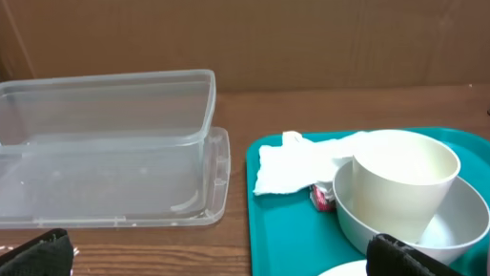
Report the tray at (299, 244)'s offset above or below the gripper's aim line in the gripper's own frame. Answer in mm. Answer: You'd move 146 millimeters down.
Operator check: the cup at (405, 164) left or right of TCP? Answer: From what I can see, right.
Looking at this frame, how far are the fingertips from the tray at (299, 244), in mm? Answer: 218 millimeters in a straight line.
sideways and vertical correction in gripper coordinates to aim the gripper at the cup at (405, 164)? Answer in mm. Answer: Shift 158 millimeters right and 66 millimeters down.
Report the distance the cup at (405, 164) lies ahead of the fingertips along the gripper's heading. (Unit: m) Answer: 0.16 meters in the pointing direction.
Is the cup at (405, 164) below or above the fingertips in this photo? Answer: The cup at (405, 164) appears above the fingertips in the photo.
